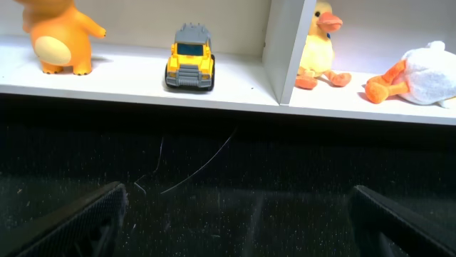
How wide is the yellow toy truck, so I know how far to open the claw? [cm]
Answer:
Around 5.5 centimetres
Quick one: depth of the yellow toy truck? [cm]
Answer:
Around 28.2 centimetres
